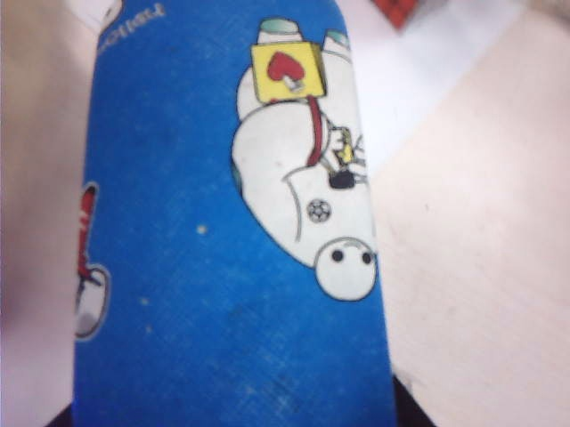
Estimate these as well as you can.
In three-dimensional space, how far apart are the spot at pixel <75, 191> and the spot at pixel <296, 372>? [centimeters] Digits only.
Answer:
21.3
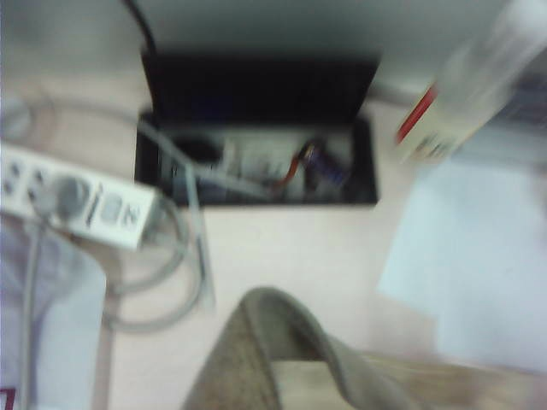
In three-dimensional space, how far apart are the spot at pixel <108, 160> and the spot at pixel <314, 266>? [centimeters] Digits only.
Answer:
24.2
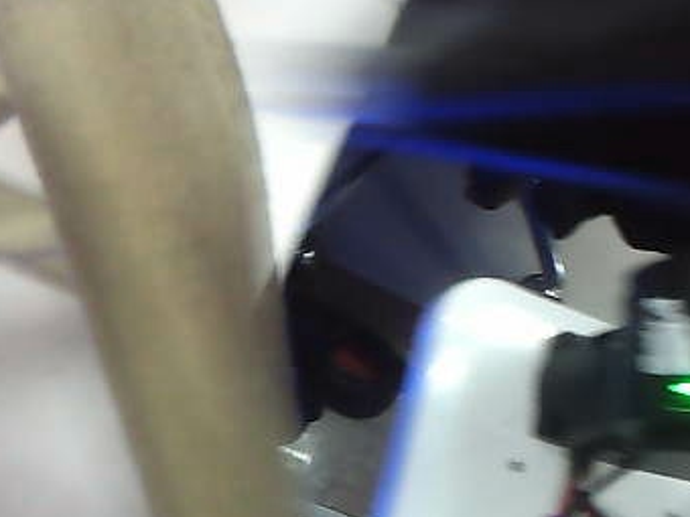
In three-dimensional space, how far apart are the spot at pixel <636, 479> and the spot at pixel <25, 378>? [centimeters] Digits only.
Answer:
28.6
